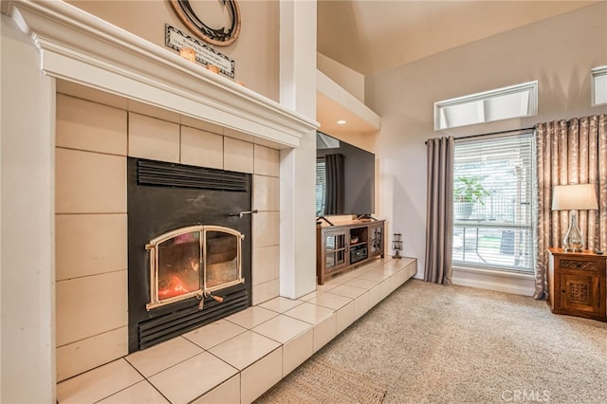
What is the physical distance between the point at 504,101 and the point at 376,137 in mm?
1578

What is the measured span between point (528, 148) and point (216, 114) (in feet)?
11.2

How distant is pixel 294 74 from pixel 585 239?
10.6ft

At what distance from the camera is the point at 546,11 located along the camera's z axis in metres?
2.83

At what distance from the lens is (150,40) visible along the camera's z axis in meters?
1.43

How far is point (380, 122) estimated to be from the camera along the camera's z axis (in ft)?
13.1

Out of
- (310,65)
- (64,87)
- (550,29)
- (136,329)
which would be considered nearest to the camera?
(64,87)

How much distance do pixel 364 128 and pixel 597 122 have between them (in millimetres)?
2393

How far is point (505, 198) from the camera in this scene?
316 cm

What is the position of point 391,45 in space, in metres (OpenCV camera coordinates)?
(1.17, -2.10, 3.53)

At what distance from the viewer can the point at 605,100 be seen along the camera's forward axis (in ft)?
8.63

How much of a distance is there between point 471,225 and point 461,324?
5.18ft

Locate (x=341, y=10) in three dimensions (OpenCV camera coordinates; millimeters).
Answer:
(458, -2280, 3148)

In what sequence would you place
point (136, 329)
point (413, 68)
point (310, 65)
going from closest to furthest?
point (136, 329) → point (310, 65) → point (413, 68)

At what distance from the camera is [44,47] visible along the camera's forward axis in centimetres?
96

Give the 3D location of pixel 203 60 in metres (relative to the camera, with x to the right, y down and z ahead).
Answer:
(-0.64, -0.91, 1.69)

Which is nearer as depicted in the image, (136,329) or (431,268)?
(136,329)

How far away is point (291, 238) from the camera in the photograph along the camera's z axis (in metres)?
2.13

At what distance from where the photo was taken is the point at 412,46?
138 inches

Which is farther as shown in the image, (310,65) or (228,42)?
(310,65)

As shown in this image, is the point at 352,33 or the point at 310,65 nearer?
the point at 310,65

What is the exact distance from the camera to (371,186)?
3.64 meters

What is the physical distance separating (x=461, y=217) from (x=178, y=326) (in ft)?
11.2
